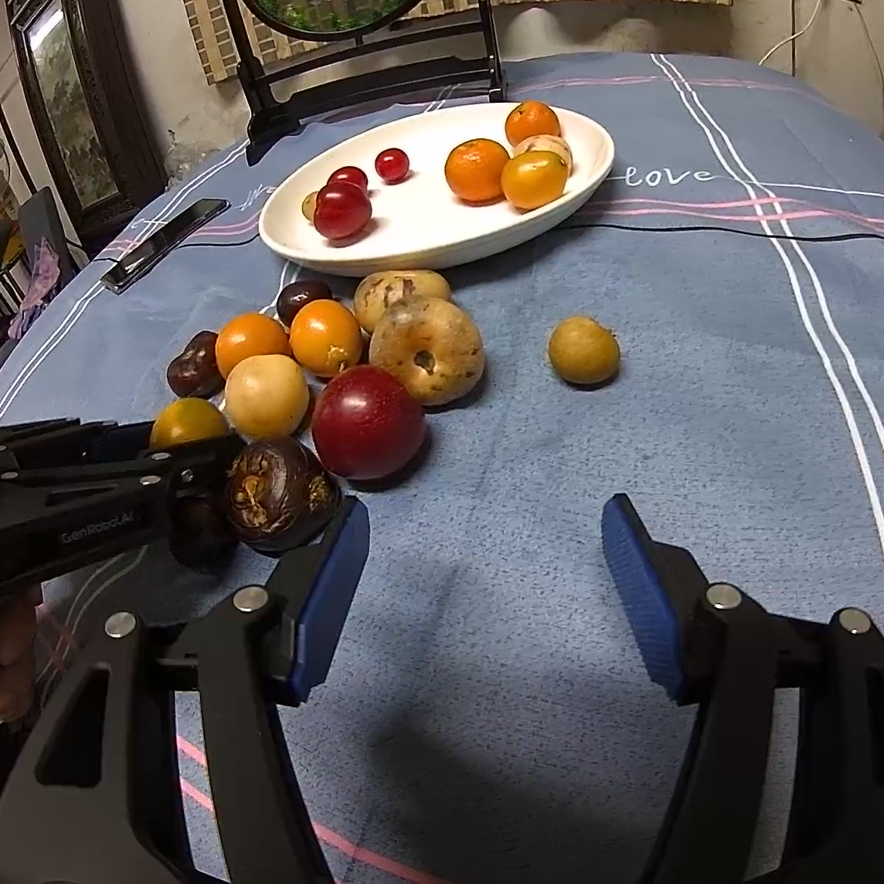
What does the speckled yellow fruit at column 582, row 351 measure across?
28 mm.
